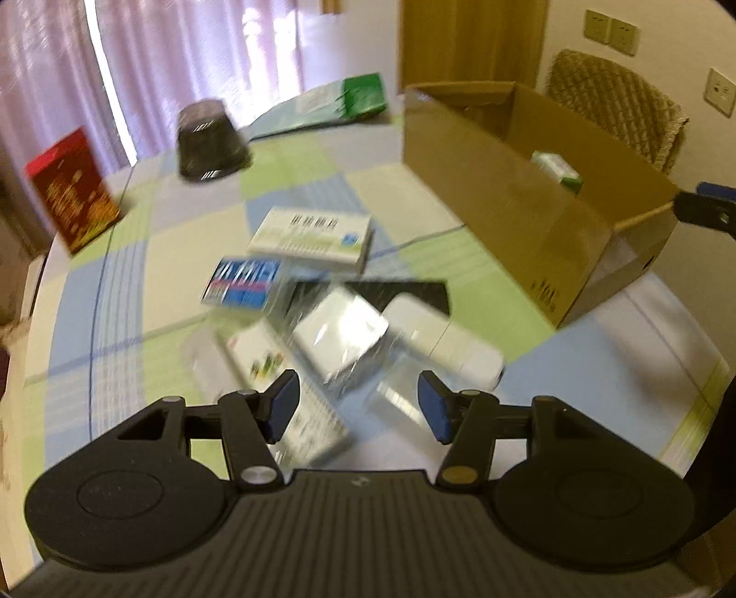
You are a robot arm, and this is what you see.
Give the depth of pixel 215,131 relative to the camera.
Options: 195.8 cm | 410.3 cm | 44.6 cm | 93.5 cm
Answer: 44.6 cm
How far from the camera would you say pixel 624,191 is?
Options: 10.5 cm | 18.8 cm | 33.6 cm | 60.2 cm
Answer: 33.6 cm
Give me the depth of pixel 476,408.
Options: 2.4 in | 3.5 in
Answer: 3.5 in
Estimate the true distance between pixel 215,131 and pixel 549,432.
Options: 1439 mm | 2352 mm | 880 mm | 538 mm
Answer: 538 mm
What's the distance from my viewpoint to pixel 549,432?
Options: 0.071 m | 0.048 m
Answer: 0.071 m
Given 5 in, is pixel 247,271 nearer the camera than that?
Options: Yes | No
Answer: No
